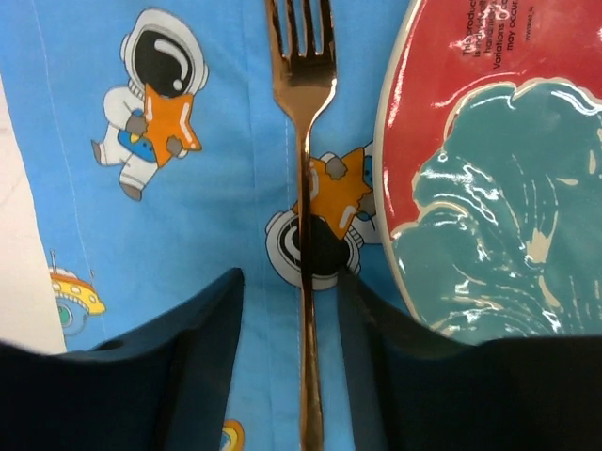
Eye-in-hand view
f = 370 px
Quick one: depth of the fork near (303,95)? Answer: 13.2 centimetres.
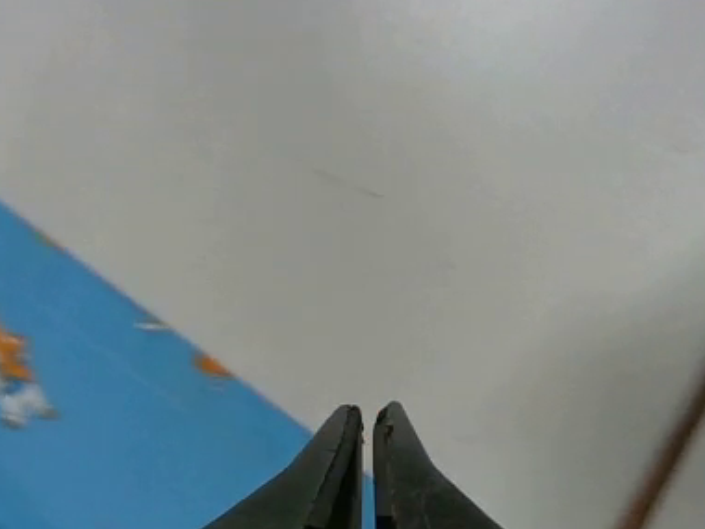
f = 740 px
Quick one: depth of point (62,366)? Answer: 30.6 centimetres.
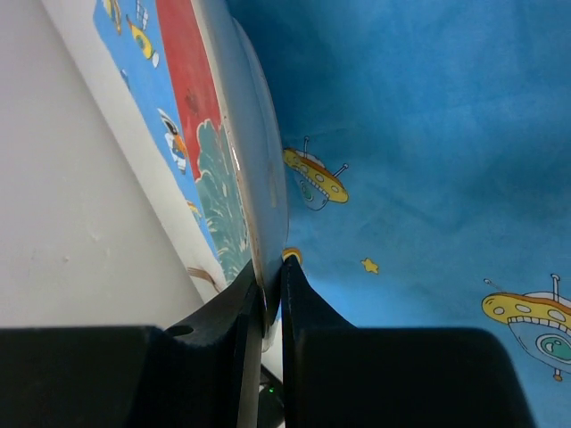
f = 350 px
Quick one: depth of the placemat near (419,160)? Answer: 14.2 centimetres.
